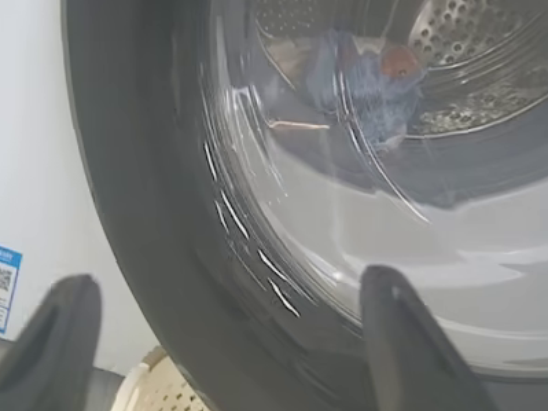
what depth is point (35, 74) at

46.3 centimeters

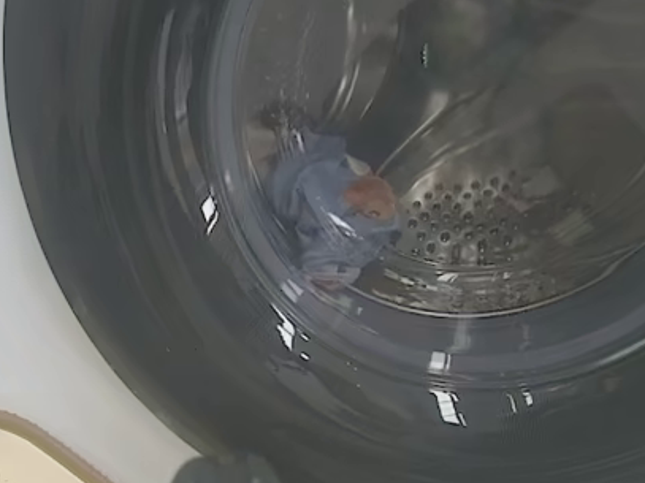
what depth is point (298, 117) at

44.9 centimeters

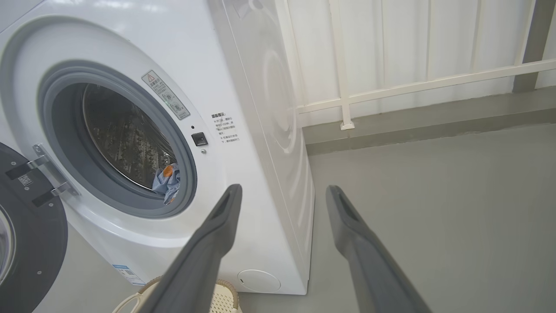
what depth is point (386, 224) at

68.2 centimeters

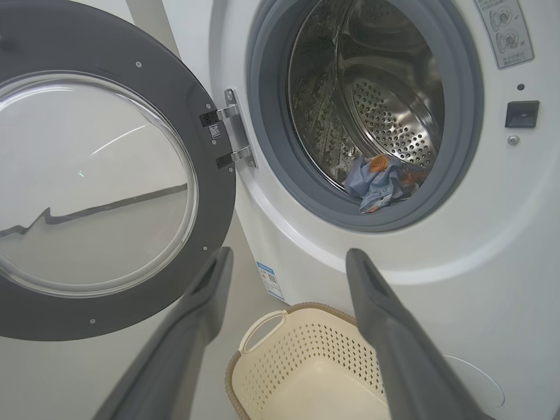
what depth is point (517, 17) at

21.8 centimeters

